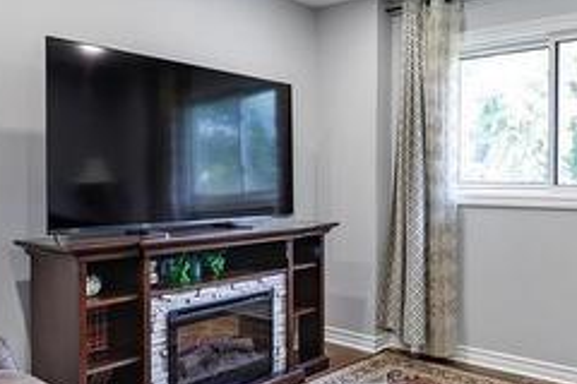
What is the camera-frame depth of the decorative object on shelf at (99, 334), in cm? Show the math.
Edge pixels: (97, 310), (98, 352)
Actual span parallel to the image plane ≈ 19.2 cm
Span in the image = √((98 − 97)² + (352 − 310)²) = 42 px
Focal length ≈ 570 px
Distance = focal length × actual span ÷ span in the image = 570 × 19.2 ÷ 42 = 260.6 cm
